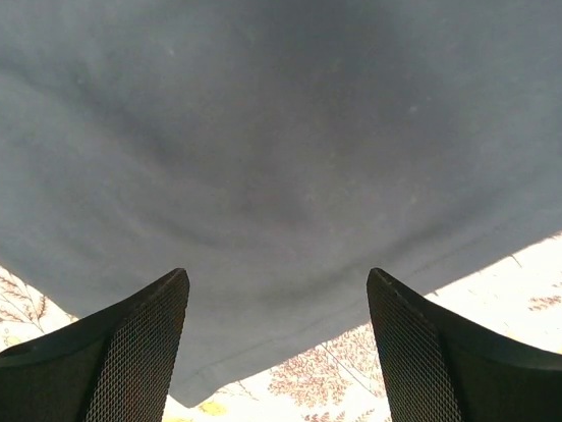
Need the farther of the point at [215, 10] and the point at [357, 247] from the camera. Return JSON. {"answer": "point at [357, 247]"}
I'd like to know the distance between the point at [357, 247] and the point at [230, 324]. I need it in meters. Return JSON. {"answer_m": 0.093}
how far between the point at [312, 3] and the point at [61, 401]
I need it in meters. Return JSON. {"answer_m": 0.148}
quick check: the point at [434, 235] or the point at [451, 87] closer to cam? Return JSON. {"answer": "point at [451, 87]"}
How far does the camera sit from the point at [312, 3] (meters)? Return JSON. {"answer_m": 0.152}
